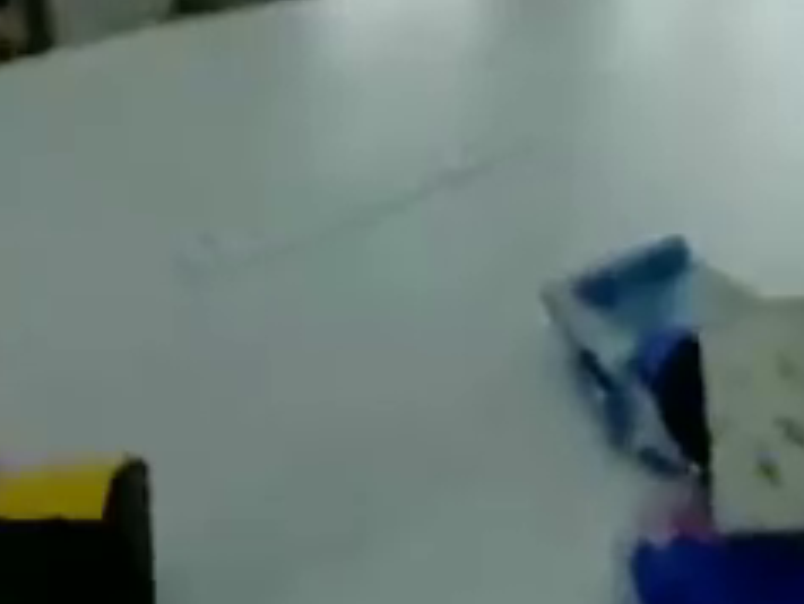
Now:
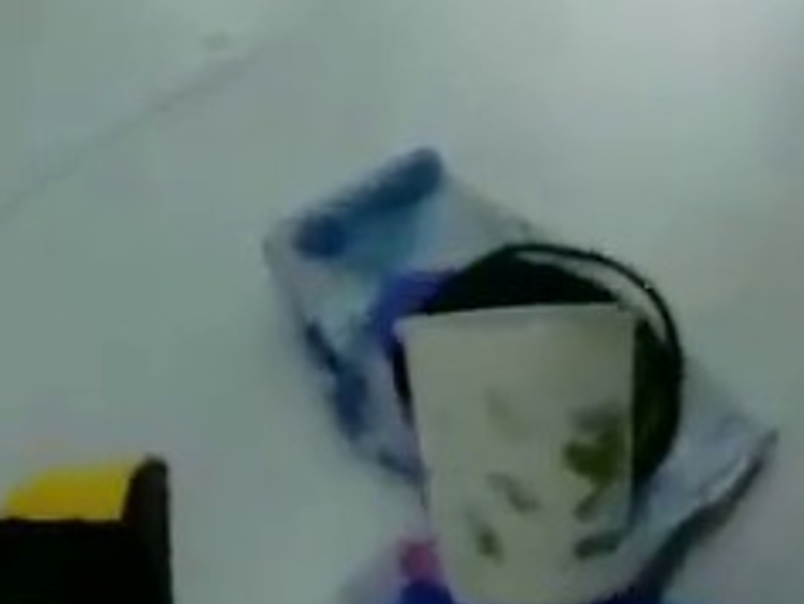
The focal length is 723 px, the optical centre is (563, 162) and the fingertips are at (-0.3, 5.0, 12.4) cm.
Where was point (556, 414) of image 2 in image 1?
out of view
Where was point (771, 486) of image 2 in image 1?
out of view
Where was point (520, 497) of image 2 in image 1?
[797, 434]
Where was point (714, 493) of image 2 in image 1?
out of view
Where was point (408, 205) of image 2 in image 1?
[664, 278]
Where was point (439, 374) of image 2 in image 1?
[740, 342]
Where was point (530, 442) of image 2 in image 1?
out of view
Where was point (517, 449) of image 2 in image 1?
[797, 398]
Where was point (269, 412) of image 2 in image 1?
[546, 419]
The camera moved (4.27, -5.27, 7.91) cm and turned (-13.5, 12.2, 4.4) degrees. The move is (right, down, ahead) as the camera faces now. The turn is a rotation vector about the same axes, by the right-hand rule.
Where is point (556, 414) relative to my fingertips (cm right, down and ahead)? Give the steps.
Match in image 1: out of view, so can't triangulate
Depth ≈ 17.1 cm
Right of the camera ≈ -0.2 cm
Down from the camera ≈ 6.2 cm
From the fingertips = (right, down, depth) − fingertips = (-0.2, 6.2, 17.1) − (-0.3, 5.0, 12.4) = (0.1, 1.2, 4.7) cm
Would the fingertips close on that exact spot? no
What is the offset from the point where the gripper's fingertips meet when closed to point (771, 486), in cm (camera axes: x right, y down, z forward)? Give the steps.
Match in image 1: out of view, so can't triangulate
Depth ≈ 25.2 cm
Right of the camera ≈ 8.1 cm
Down from the camera ≈ 12.6 cm
From the fingertips = (right, down, depth) − fingertips = (8.1, 12.6, 25.2) − (-0.3, 5.0, 12.4) = (8.4, 7.6, 12.8) cm
Would the fingertips close on that exact spot? no
